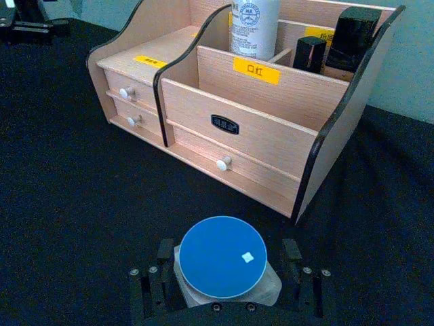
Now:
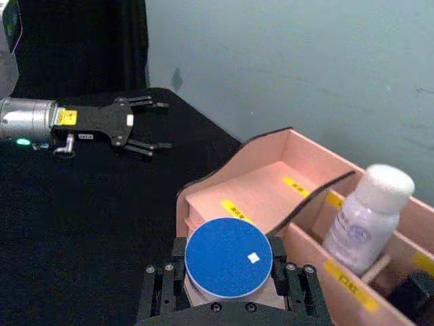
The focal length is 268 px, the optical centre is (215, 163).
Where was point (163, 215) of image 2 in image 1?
[91, 109]
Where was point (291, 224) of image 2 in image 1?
[199, 46]
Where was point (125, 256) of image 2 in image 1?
[58, 144]
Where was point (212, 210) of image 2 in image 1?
[126, 65]
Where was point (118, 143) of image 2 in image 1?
[2, 25]
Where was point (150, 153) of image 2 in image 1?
[46, 31]
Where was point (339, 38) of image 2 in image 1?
out of view
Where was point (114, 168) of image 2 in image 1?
[27, 87]
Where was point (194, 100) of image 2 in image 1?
[102, 18]
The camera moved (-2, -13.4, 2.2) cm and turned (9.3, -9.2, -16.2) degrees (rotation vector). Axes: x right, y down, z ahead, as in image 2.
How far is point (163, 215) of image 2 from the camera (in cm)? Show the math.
In image 1: (91, 109)
Lens distortion: small
Without the rotation = (91, 109) rotated by (-9.3, 9.2, 16.2) degrees = (154, 130)
Shift in y = 130 - 215 = -85 px
Pixels from centre = 130 - 163 = -33 px
Depth = (focal length · move down - pixels from centre · move ahead) / shift = (268 · (-13.4) - (-33) · 2.2) / (-85) = (-3591.2 - (-72.6)) / (-85) = -3518.6 / (-85) = 41.4 cm
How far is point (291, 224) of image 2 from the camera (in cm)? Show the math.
In image 1: (199, 46)
Lens distortion: small
Without the rotation = (199, 46) rotated by (-9.3, 9.2, 16.2) degrees = (267, 99)
Shift in y = 99 - 224 = -125 px
Pixels from centre = 99 - 163 = -64 px
Depth = (focal length · move down - pixels from centre · move ahead) / shift = (268 · (-13.4) - (-64) · 2.2) / (-125) = (-3591.2 - (-140.8)) / (-125) = -3450.4 / (-125) = 27.6 cm
